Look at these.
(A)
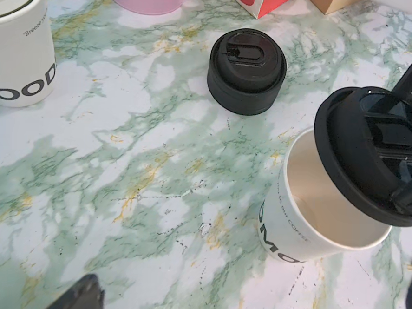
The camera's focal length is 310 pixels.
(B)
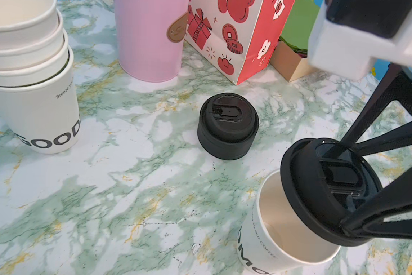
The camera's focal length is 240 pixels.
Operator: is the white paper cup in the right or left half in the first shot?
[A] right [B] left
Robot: A
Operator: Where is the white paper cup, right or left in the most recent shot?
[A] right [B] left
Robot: A
